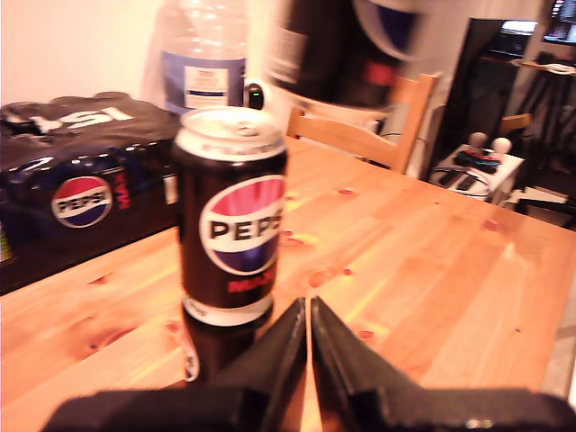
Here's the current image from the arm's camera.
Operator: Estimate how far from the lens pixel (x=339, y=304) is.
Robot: It's roughly 444 mm from the lens.
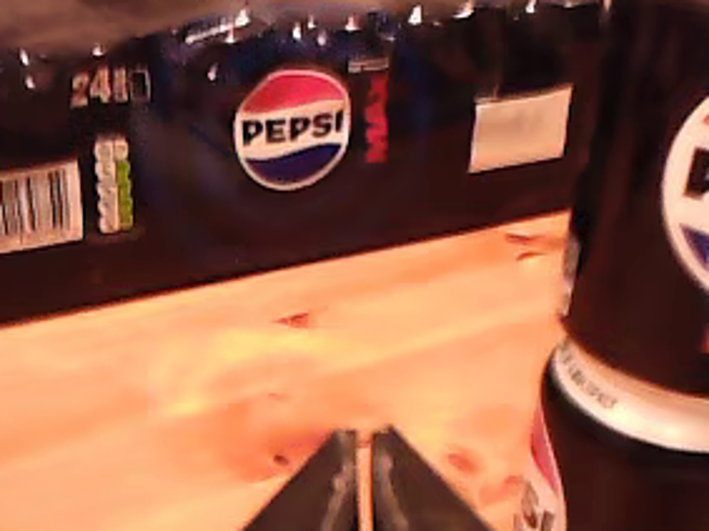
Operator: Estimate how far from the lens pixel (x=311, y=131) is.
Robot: It's roughly 519 mm from the lens.
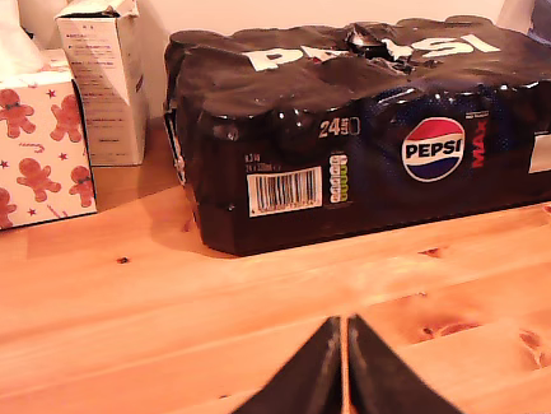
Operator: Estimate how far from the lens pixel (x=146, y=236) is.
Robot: It's roughly 506 mm from the lens.
